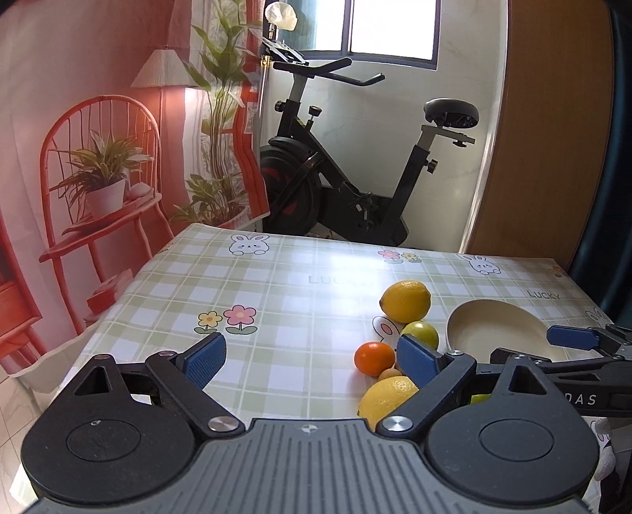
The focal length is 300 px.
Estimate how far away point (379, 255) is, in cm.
52.1
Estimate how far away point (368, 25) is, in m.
1.12
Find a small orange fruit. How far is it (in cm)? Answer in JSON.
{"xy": [374, 358], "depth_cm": 28.1}
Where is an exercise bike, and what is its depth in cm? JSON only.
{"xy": [295, 161], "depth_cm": 119.0}
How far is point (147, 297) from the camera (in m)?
0.37
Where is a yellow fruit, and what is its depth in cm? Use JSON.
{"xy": [405, 302], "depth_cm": 34.2}
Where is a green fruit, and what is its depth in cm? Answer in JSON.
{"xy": [422, 327], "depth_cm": 30.1}
